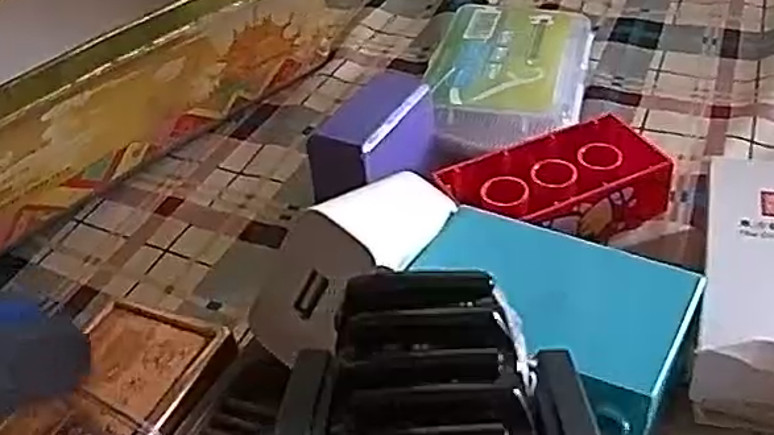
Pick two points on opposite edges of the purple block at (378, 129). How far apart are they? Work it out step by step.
Real size ≈ 3.8 cm
Opposite edges: (305, 150), (431, 115)
Apparent size = √((431 − 305)² + (150 − 115)²) = 131 px
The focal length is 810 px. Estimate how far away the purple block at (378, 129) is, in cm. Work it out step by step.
Depth = focal length × real size / apparent size = 810 × 3.8 / 131 = 23.5 cm
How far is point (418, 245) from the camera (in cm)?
18.6
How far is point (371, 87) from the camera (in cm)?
23.6
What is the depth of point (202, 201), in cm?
26.2
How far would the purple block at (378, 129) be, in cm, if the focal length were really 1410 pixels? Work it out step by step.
Depth = focal length × real size / apparent size = 1410 × 3.8 / 131 = 40.9 cm
